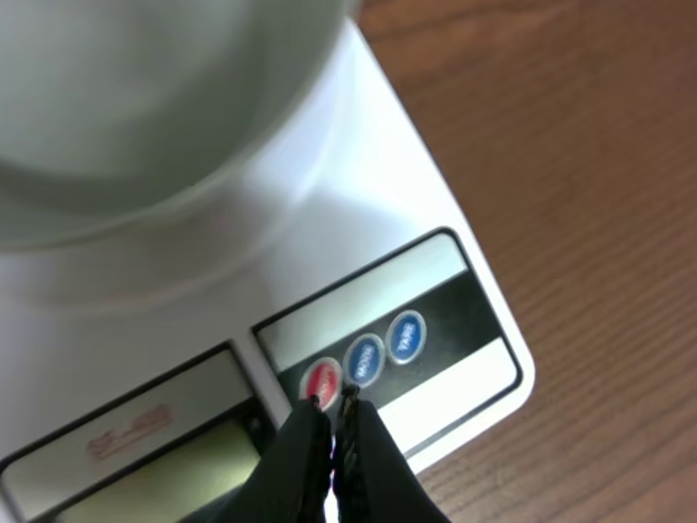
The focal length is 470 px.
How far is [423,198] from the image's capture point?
0.145 m

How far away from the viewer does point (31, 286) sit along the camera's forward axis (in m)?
0.118

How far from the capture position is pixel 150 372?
0.124 meters

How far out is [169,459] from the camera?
12.4 centimetres

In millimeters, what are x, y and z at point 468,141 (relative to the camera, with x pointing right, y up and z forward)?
(44, 45, 176)

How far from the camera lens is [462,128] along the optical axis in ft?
0.580

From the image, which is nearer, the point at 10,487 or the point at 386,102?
the point at 10,487

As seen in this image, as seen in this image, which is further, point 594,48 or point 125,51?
point 594,48

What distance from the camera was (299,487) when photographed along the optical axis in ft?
0.204

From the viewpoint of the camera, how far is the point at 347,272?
138mm

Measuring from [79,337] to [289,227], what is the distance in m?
0.063

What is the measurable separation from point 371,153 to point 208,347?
7.4 cm

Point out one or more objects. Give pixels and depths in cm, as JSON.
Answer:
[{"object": "red button", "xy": [323, 384], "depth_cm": 13.5}]

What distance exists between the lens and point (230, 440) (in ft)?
0.420

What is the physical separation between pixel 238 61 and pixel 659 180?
0.549 ft

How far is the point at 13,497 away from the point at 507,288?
0.520 feet

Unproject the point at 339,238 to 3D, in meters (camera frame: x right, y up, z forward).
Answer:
(-0.003, 0.007, 0.139)
